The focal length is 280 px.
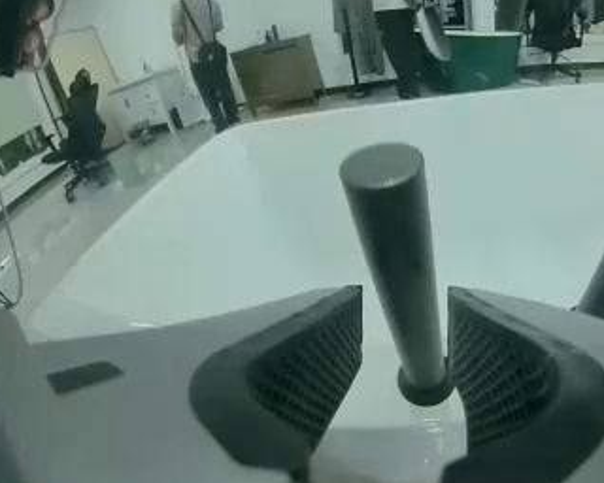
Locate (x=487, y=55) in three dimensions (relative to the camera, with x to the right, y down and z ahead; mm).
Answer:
(1554, -1579, 1741)

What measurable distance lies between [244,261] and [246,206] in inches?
5.57

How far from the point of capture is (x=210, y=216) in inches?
28.80

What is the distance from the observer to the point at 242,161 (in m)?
0.784

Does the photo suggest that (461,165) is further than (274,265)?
No

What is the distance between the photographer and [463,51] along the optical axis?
1.807 m

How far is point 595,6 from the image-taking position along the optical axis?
4.243 feet

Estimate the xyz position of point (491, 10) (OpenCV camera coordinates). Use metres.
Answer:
(1.846, -2.355, 1.830)

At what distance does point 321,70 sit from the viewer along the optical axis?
9.733 feet

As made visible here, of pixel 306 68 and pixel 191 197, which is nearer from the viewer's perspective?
pixel 191 197

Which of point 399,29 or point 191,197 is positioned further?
point 399,29

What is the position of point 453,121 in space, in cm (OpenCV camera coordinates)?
(35.5, -27.8, 57.2)

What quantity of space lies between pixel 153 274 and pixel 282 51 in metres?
2.798

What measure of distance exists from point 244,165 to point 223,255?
243 millimetres

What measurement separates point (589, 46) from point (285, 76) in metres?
3.590

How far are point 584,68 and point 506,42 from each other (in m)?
1.402

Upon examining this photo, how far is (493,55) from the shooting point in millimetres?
1725

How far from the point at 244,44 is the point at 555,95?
3.481 metres

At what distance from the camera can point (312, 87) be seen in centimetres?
281.7

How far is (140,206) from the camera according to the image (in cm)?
63.4

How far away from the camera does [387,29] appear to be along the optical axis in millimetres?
1509
